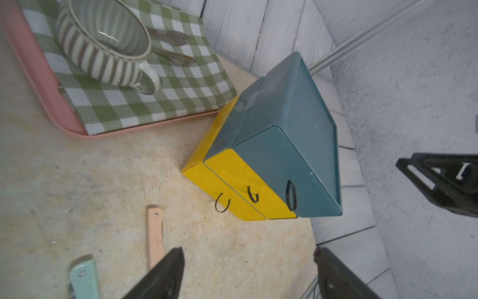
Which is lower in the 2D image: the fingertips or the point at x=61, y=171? The fingertips
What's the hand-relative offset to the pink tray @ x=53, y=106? 23.7 cm left, 4.7 cm up, 15.1 cm forward
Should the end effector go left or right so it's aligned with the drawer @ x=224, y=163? Left
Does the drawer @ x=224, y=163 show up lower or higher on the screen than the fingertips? Higher
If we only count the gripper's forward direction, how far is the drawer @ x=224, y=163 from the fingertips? 15.9 cm
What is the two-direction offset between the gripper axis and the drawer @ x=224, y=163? 2.9 cm left, 3.4 cm down
